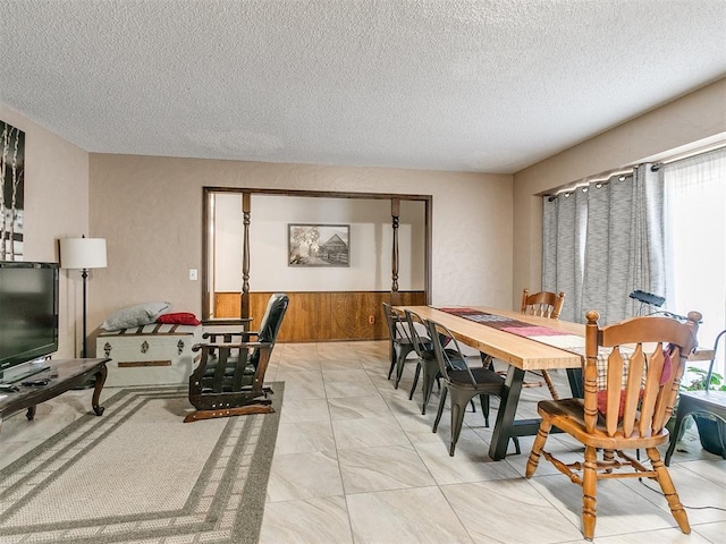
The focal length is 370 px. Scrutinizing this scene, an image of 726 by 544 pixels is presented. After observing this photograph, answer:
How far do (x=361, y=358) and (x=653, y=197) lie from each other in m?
3.44

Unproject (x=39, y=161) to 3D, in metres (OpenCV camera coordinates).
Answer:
(-2.86, -0.98, 3.24)

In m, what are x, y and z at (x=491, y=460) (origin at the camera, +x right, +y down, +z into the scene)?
(0.76, 1.12, 2.17)

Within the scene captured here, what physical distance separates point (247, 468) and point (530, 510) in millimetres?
1471

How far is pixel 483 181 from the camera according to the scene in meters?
4.88

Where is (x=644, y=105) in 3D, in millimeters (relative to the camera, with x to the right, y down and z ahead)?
(2145, -1264, 2793)

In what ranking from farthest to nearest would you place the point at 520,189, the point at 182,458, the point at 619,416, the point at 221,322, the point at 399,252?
the point at 399,252
the point at 520,189
the point at 221,322
the point at 182,458
the point at 619,416

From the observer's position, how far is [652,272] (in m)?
3.03

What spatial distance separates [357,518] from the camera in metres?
1.67

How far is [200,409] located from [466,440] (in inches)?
76.6

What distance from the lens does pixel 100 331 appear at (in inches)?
158

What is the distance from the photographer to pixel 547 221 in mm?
4477

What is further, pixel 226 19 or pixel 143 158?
pixel 143 158

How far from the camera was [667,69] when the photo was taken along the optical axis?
2268mm

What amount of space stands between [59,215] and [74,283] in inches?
29.5

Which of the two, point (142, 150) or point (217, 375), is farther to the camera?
point (142, 150)

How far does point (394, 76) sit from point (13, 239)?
3166mm

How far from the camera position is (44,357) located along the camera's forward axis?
2.98 m

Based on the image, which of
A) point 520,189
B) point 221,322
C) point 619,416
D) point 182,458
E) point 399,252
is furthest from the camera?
point 399,252

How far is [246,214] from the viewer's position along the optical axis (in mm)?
4559

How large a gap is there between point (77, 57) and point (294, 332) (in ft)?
13.8

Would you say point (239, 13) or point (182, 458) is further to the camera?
point (182, 458)

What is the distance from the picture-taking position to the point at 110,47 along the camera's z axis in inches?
81.3
